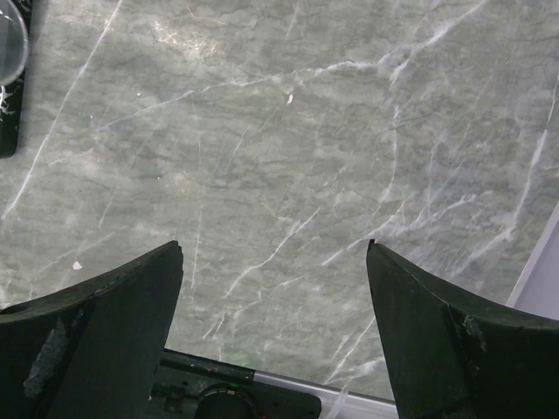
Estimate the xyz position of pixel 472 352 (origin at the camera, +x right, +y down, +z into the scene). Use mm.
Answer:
(35, 27, 63)

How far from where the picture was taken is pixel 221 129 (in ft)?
0.983

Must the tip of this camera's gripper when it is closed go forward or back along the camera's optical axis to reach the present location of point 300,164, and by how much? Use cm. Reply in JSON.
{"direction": "forward", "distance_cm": 15.8}

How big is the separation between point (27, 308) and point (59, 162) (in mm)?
285

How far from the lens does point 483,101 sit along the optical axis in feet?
0.946

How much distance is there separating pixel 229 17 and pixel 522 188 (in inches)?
11.64

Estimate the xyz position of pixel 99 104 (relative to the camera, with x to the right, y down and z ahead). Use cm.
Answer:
(-16.2, -9.0, 29.6)

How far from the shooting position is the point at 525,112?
0.951 feet

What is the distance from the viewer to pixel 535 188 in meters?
0.308

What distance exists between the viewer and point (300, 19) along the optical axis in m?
0.274

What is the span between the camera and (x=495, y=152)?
0.985 feet

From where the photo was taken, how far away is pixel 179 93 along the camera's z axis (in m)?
0.292

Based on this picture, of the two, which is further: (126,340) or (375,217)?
(375,217)

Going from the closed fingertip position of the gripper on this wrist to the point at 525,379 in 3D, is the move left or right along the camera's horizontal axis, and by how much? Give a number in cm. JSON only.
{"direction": "right", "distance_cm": 4.3}

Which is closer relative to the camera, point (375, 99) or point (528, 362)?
point (528, 362)

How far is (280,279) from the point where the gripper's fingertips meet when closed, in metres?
0.197

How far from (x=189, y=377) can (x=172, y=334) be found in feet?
0.169

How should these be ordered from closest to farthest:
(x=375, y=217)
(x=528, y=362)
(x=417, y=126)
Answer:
(x=528, y=362) < (x=417, y=126) < (x=375, y=217)

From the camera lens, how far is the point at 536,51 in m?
0.277

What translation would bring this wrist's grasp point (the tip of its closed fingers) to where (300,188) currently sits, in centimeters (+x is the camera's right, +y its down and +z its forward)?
(1.8, -3.5, 16.4)

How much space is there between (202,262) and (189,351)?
0.351ft

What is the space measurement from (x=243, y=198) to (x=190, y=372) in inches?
7.96

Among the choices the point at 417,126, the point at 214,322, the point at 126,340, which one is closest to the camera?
the point at 126,340

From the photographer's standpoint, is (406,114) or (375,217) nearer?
(406,114)

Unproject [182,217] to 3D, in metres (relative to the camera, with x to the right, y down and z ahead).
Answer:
(-0.097, 0.010, 0.323)

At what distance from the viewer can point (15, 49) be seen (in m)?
0.276

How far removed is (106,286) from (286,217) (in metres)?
0.234
